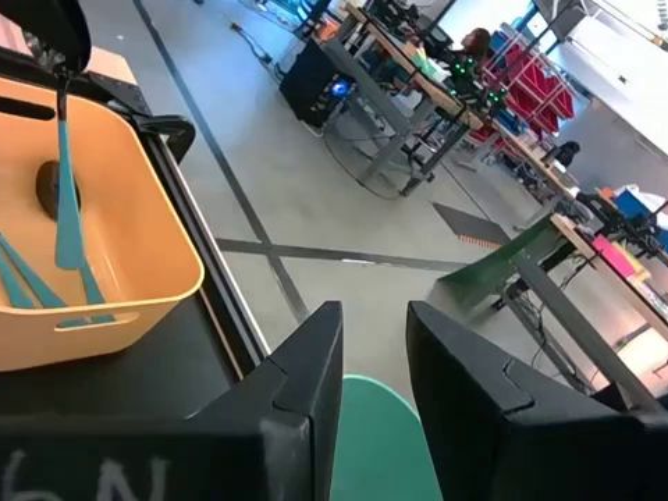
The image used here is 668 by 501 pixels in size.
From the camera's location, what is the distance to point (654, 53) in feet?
14.36

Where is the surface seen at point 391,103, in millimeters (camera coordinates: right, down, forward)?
(412, -1042, 3198)

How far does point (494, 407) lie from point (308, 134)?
133.27 inches

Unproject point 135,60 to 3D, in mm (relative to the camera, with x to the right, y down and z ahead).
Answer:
(-1095, -1050, 2494)

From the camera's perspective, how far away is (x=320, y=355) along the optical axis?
7.6 centimetres

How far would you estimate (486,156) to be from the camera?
597.1cm

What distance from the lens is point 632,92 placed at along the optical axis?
454.1 cm

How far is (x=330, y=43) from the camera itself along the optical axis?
3479mm

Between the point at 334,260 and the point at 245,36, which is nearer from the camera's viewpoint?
the point at 334,260

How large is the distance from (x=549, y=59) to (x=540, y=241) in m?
3.43

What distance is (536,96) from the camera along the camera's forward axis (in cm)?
506.7

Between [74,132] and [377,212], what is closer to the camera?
[74,132]

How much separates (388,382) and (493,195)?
13.543 ft

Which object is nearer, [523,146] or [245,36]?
[245,36]

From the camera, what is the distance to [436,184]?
448.1 centimetres

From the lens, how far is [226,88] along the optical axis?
2999 mm

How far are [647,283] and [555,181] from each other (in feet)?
8.44
